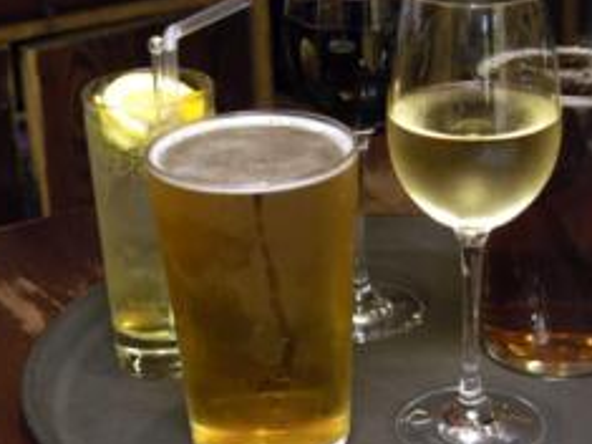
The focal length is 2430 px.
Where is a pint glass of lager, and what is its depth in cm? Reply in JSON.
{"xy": [260, 283], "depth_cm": 103.4}
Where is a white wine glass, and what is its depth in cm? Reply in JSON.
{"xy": [474, 170], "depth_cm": 105.2}
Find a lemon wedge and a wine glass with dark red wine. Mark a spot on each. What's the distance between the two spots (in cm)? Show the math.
Lemon wedge: pixel (142, 109), depth ≈ 113.9 cm
Wine glass with dark red wine: pixel (348, 54), depth ≈ 117.5 cm
Gap across the image ≈ 10.1 cm
Depth gap = 117.5 − 113.9 = 3.6 cm
Total distance = √(gap across the image² + depth gap²) = √(10.1² + 3.6²) = 10.7 cm
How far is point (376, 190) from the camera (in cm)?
135.7
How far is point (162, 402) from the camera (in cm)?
112.4
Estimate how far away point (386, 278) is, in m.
1.245
